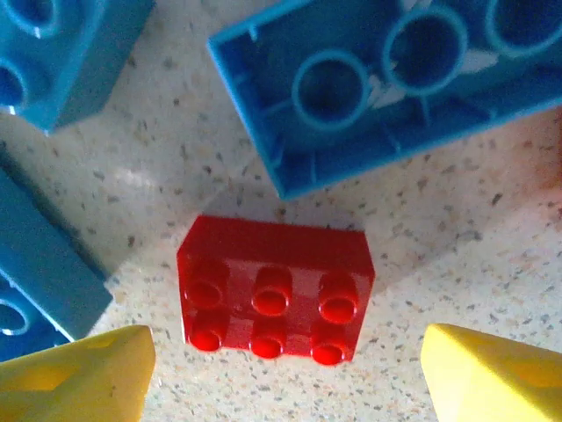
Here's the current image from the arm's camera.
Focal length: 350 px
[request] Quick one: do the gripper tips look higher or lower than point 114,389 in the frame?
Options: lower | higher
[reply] higher
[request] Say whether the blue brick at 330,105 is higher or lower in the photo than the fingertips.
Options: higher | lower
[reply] higher
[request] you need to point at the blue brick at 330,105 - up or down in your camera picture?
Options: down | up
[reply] up
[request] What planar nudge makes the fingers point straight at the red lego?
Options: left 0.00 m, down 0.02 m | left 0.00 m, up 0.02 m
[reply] left 0.00 m, up 0.02 m
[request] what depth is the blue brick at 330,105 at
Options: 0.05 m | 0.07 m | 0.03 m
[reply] 0.07 m
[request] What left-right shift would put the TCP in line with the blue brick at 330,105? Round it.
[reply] right 0.01 m
